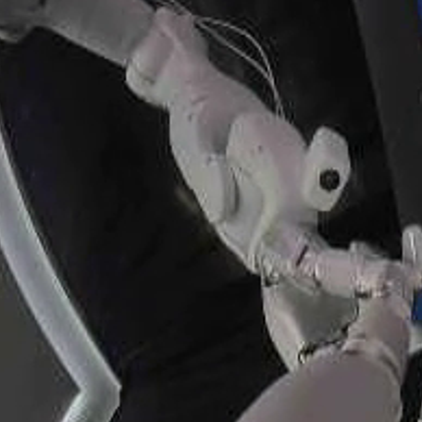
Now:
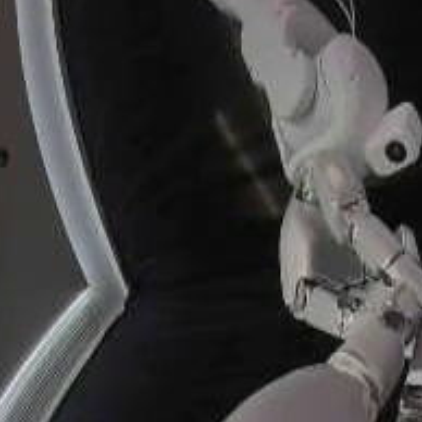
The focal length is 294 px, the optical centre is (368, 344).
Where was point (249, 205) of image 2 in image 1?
[222, 269]
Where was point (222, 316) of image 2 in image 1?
[216, 385]
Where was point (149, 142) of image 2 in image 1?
[113, 236]
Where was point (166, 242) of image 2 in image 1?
[148, 328]
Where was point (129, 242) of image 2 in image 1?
[112, 338]
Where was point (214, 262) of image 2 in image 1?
[198, 334]
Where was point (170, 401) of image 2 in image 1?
out of view
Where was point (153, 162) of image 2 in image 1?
[121, 253]
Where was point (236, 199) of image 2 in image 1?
[207, 267]
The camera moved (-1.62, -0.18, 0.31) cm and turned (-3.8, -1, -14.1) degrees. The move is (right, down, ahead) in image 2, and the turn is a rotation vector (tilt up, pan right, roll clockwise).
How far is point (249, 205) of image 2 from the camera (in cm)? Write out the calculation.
In image 1: (222, 269)
Lens distortion: too large to triangulate
Depth by eye ≈ 112.6 cm
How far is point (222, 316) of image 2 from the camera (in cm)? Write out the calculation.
In image 1: (216, 385)
Lens distortion: too large to triangulate
Depth by eye ≈ 124.8 cm
